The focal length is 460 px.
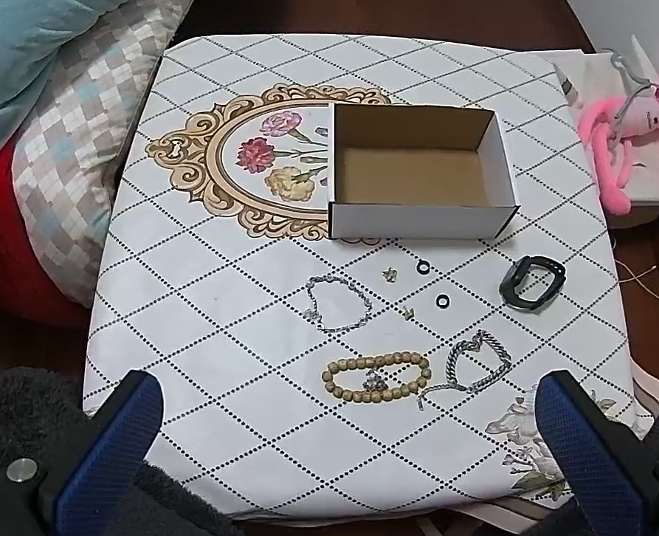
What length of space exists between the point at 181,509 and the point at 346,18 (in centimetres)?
131.5

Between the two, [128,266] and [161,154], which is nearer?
[128,266]

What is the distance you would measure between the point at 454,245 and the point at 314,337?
17.4cm

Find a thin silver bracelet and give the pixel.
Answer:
(334, 302)

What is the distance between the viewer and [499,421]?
1.289 ft

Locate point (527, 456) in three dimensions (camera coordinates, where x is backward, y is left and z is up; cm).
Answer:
(-37.8, -18.7, -18.3)

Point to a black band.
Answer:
[530,282]

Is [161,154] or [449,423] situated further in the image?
[161,154]

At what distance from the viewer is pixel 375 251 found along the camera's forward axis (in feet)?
1.50

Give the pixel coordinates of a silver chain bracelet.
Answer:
(480, 368)

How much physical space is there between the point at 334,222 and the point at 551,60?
2.650 ft

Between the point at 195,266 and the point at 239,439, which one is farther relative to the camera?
the point at 195,266

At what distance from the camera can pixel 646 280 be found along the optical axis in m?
0.91

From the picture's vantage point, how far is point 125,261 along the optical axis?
44.8 centimetres

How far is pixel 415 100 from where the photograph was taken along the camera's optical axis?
0.53 meters

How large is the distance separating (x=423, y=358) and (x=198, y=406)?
21.4 centimetres

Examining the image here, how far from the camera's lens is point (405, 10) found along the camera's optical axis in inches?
49.00

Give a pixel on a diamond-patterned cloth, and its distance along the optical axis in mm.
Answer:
[224, 300], 436 mm

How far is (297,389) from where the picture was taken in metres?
0.41

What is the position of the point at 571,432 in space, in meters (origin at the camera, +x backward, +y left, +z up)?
(-0.089, -0.055, -0.039)

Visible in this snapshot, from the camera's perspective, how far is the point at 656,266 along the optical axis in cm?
92.2

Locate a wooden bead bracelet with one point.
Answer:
(376,378)
